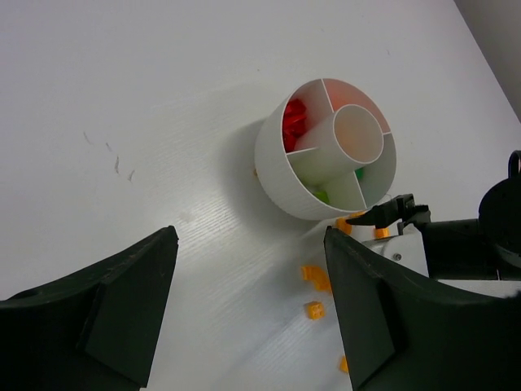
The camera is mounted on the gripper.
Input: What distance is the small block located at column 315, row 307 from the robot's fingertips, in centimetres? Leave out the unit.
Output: 26.0
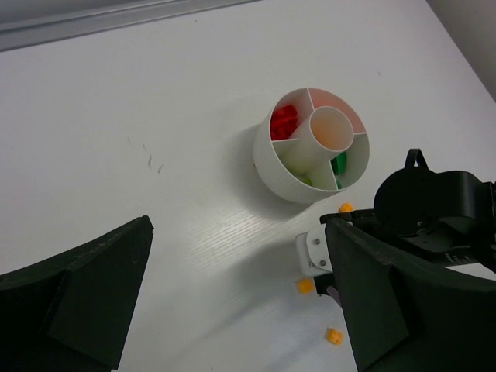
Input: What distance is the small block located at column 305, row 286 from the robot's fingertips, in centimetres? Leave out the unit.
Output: 30.9
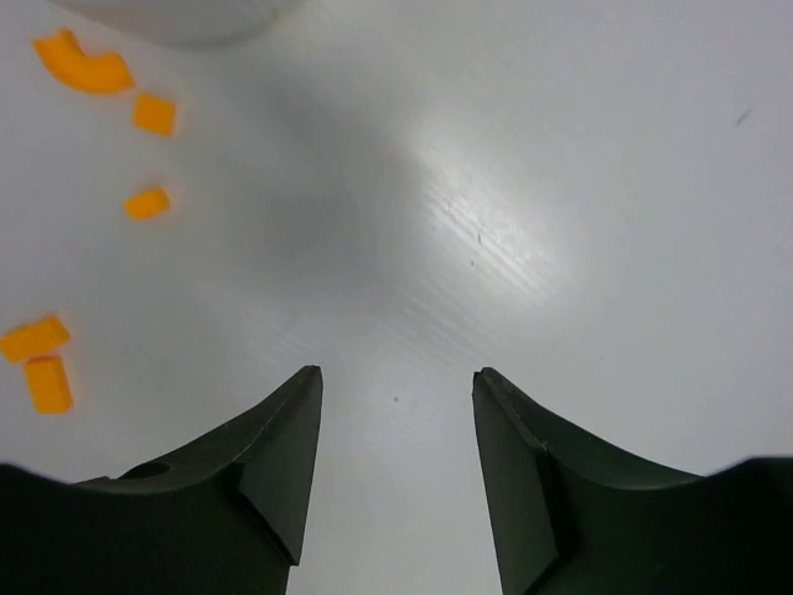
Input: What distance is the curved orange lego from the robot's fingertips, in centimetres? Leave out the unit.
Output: 20.7
